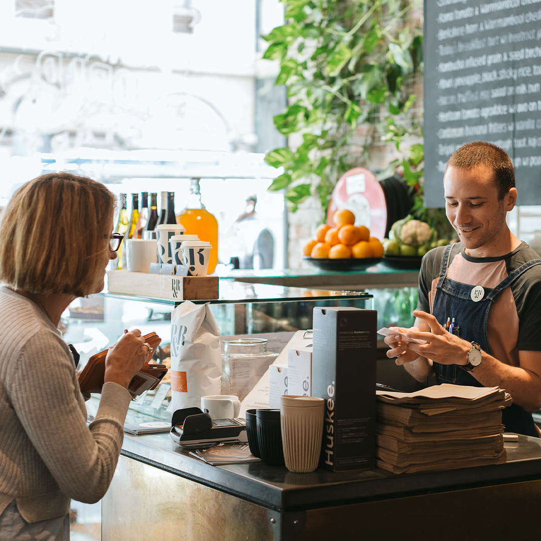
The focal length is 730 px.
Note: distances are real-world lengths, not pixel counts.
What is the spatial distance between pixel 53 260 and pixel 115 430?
0.33m

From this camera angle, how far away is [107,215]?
1384mm

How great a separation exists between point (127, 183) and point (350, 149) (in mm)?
1810

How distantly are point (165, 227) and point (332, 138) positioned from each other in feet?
11.4

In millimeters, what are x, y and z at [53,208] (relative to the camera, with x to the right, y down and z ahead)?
(-388, -112, 1309)

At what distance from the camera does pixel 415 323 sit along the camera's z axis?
2141 millimetres

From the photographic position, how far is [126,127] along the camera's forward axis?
5801mm

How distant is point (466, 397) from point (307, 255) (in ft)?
7.26

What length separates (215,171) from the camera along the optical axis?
6.21 meters

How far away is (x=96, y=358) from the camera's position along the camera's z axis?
1.63 m

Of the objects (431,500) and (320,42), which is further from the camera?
(320,42)

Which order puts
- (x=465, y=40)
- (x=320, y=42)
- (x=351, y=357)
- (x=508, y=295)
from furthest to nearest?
(x=320, y=42)
(x=465, y=40)
(x=508, y=295)
(x=351, y=357)

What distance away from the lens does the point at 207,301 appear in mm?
1934

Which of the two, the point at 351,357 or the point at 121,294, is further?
the point at 121,294

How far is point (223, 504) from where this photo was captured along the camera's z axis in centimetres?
143

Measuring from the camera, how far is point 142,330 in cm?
222

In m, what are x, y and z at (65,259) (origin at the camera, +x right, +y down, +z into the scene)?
(-0.37, -0.02, 1.30)

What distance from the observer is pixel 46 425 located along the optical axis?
121cm

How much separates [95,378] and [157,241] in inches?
26.8

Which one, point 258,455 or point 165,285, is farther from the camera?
point 165,285

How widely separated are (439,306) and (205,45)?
14.8 ft

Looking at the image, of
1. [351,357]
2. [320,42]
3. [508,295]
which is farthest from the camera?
[320,42]

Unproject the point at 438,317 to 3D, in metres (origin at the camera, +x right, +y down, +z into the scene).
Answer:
(0.49, 0.14, 2.16)
